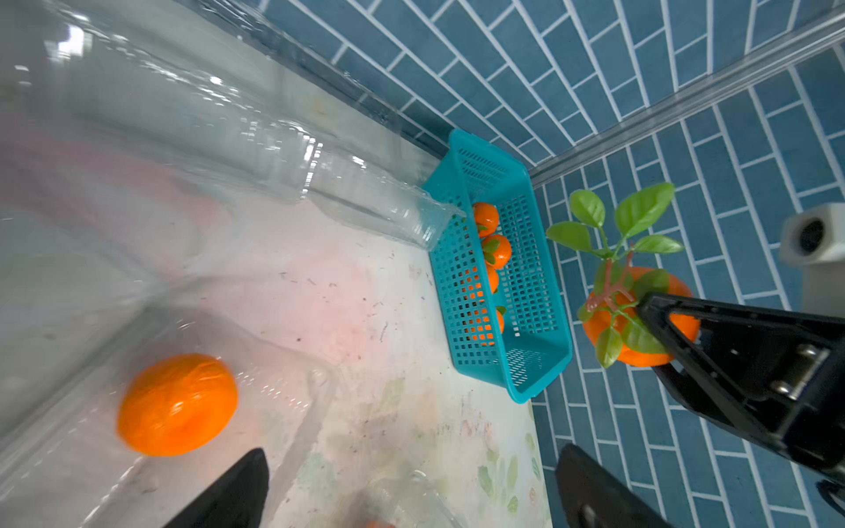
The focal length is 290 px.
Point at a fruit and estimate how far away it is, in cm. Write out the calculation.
Location: (180, 400)
Endpoints: (153, 366), (199, 446)
Size in the image = sqrt((199 - 153)^2 + (446 - 366)^2) = 92 px
Real size: about 5.7 cm
Distance from the camera = focal length * real size / size in the image = 290 * 5.7 / 92 = 18.0 cm
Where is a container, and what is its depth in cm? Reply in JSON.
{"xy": [517, 358], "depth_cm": 51.8}
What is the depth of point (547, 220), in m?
0.69
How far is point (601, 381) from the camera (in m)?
0.59
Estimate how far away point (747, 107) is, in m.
0.49
